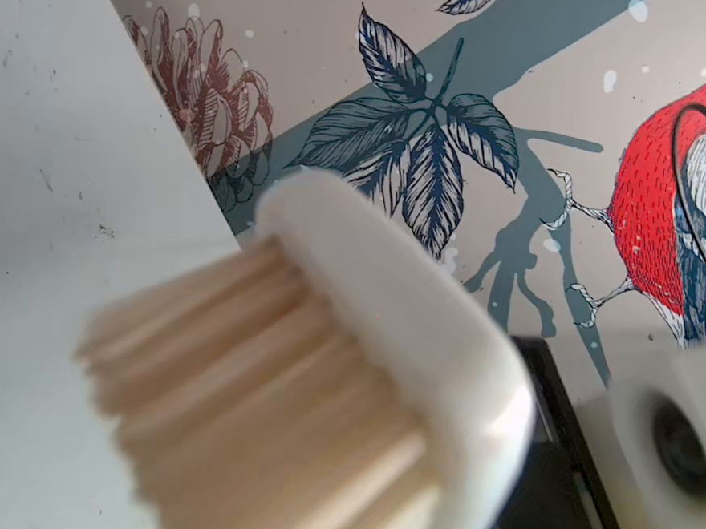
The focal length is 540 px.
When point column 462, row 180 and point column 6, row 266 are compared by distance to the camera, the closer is point column 6, row 266.
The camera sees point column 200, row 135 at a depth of 0.760 meters.
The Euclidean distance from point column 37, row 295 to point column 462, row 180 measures 0.471 meters.
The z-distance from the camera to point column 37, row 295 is 0.448 meters.
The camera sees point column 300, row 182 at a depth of 0.088 meters.
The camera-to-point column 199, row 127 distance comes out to 0.757 meters.
